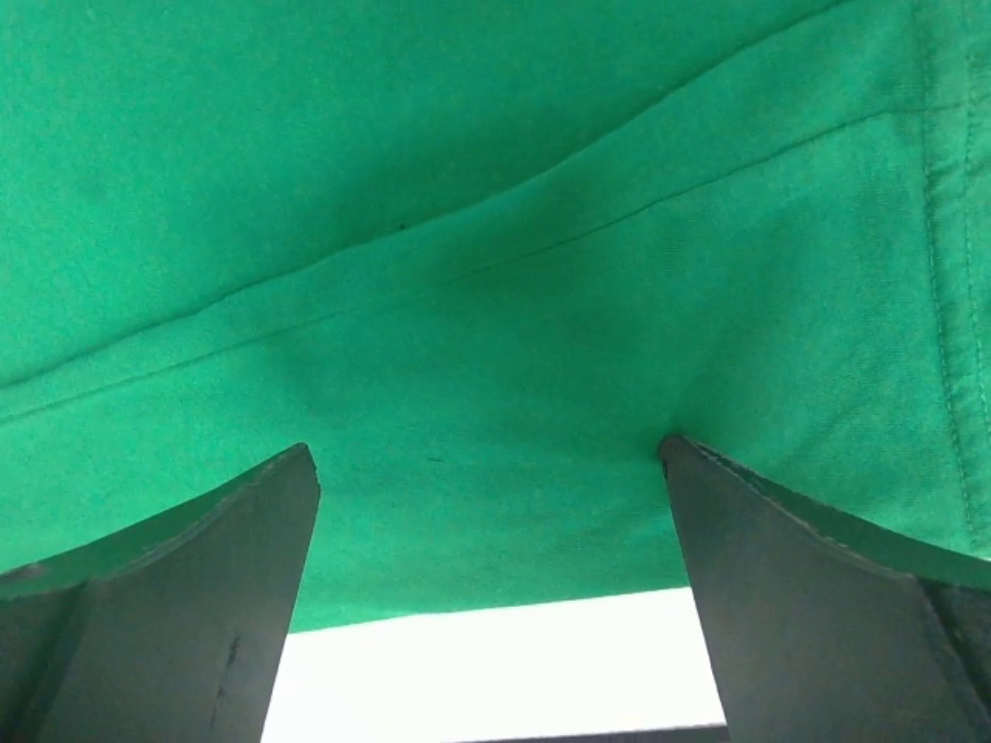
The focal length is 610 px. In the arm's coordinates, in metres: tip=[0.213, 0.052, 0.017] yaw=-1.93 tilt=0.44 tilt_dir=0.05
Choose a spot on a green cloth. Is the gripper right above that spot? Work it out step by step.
Green cloth: at (473, 248)
Spot straight below the gripper: (503, 423)
Error right in the picture ≈ -0.007 m
Error up in the picture ≈ 0.047 m
Picture right, in the arm's axes = (cos(yaw), sin(yaw)) = (cos(-1.93), sin(-1.93)) = (-0.352, -0.936)
Picture up, in the arm's axes = (-sin(yaw), cos(yaw)) = (0.936, -0.352)
Move = error right × picture right + error up × picture up = -0.007 × (-0.352, -0.936) + 0.047 × (0.936, -0.352) = (0.046, -0.010) m
New position = tip + move = (0.213, 0.052) + (0.046, -0.010) = (0.259, 0.042) m
Length of the move = √(0.046² + (-0.010)²) = 0.047 m
Lined up (within 0.02 m)? 0.047 ≥ 0.02, so no
